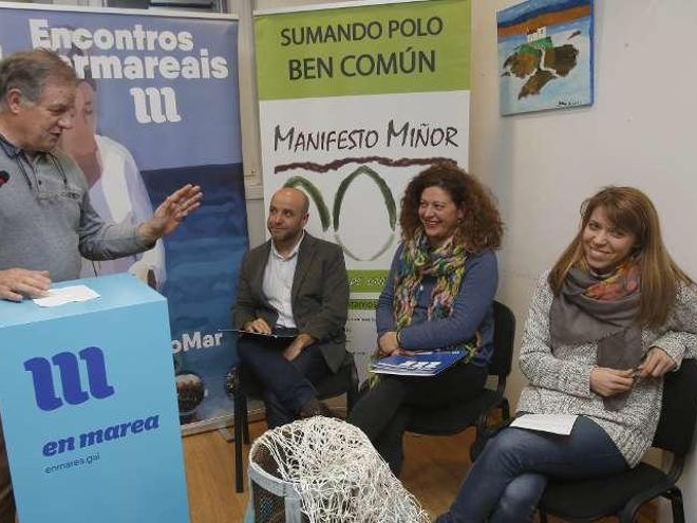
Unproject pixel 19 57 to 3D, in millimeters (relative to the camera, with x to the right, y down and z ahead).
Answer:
(-830, -515, 1290)

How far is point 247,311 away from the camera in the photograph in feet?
8.00

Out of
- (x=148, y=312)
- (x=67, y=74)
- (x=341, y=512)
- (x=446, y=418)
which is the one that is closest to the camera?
(x=341, y=512)

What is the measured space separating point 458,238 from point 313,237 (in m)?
0.70

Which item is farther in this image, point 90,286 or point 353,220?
point 353,220

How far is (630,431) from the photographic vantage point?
1524 mm

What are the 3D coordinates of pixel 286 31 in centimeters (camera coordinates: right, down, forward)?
(-28, -105, 243)

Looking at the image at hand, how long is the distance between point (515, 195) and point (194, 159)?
1518 mm

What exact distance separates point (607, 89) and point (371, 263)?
120 centimetres

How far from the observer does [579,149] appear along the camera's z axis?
2227 mm

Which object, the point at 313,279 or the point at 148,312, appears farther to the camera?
the point at 313,279

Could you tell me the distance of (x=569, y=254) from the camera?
1.75 metres

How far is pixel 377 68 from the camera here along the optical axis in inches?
96.9

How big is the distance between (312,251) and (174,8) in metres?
1.53

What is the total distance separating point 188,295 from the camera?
2.55m

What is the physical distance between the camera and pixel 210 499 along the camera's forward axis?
213 centimetres

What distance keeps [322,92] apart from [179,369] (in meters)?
1.49

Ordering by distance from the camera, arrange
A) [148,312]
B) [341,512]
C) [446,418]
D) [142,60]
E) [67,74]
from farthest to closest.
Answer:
1. [142,60]
2. [446,418]
3. [67,74]
4. [148,312]
5. [341,512]

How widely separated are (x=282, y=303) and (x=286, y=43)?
1.19 meters

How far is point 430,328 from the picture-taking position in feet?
6.47

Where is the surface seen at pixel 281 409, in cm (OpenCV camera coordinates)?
(-28, 60, 217)

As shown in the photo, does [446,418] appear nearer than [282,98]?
Yes

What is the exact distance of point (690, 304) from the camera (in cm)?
157
